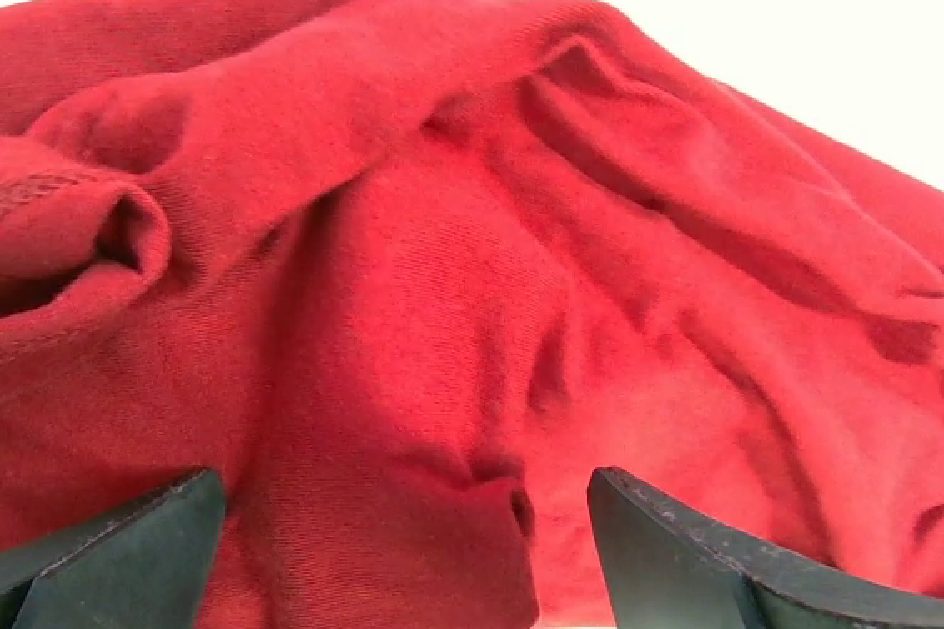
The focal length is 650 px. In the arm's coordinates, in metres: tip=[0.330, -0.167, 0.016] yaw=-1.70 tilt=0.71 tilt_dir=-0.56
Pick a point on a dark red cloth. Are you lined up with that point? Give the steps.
Dark red cloth: pixel (402, 264)
Where the gripper would land if lowered vertically: (397, 479)
Offset right in the picture ≈ -0.001 m
Offset up in the picture ≈ 0.048 m
Picture right, in the arm's axes = (cos(yaw), sin(yaw)) = (cos(-1.70), sin(-1.70)) = (-0.129, -0.992)
Picture up, in the arm's axes = (-sin(yaw), cos(yaw)) = (0.992, -0.129)
Move = offset right × picture right + offset up × picture up = -0.001 × (-0.129, -0.992) + 0.048 × (0.992, -0.129) = (0.048, -0.005) m
Goal = tip + move = (0.330, -0.167) + (0.048, -0.005) = (0.378, -0.172) m
Length of the move = √(0.048² + (-0.005)²) = 0.048 m
Lined up (within 0.02 m)? 0.048 ≥ 0.02, so no
